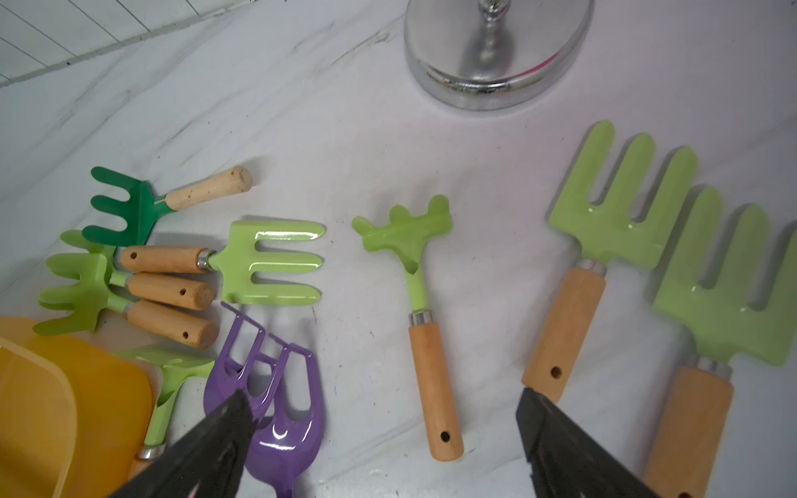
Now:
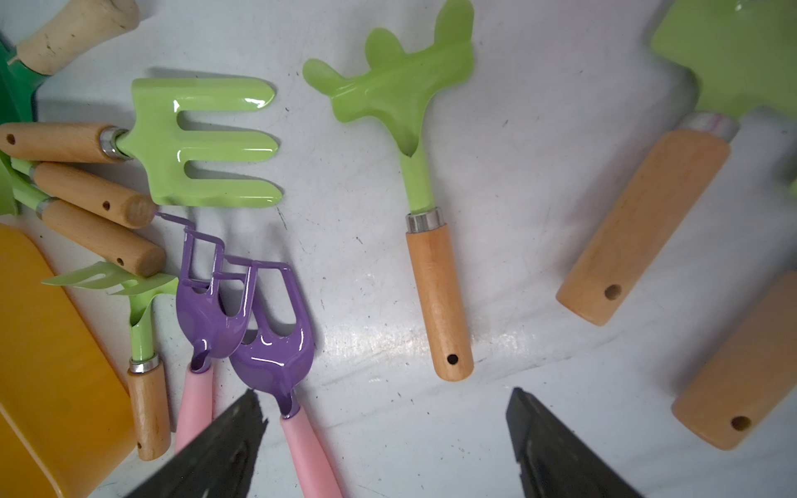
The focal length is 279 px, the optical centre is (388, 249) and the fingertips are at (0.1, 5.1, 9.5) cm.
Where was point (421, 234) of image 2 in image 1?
[419, 327]
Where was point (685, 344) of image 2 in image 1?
[633, 433]
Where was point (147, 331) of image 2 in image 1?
[167, 415]
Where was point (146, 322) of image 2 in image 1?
[170, 405]
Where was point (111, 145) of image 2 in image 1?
[204, 260]
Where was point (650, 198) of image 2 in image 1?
[566, 307]
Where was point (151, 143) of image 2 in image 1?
[232, 259]
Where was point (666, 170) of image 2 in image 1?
[571, 290]
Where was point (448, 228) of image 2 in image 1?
[439, 326]
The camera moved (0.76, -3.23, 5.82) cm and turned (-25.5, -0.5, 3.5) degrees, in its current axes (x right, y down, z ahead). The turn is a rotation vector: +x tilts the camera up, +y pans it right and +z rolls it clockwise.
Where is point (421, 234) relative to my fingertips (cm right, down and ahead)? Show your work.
Match in image 1: (419, 327)
Lens distortion: small, but non-square pixels can throw off triangulation
Depth by eye ≈ 13.8 cm
Right of the camera = (x - centre x) · depth / focal length = (421 - 388) · 13.8 / 279 = 1.6 cm
Down from the camera = (y - centre y) · depth / focal length = (234 - 249) · 13.8 / 279 = -0.7 cm
Offset = (right, down, depth) - fingertips = (1.6, -0.7, 13.8) - (0.1, 5.1, 9.5) = (1.5, -5.8, 4.3) cm
Between the fingers? no
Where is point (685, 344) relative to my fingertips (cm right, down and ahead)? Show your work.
Match in image 1: (633, 433)
Lens distortion: small
Without the rotation = (633, 433) rotated by (25.5, 0.5, -3.5) degrees = (606, 276)
Parallax in x = 606 - 685 = -79 px
Pixels from centre = 606 - 388 = 218 px
Depth = (focal length · move right - pixels from centre · move ahead) / parallax = (279 · 0.76 - 218 · 5.82) / (-79) = (212.04 - 1268.76) / (-79) = -1056.72 / (-79) = 13.4 cm
Right of the camera ≈ 14.4 cm
Down from the camera ≈ 4.3 cm
Offset = (right, down, depth) - fingertips = (14.4, 4.3, 13.4) - (0.1, 5.1, 9.5) = (14.3, -0.8, 3.9) cm
Between the fingers? no
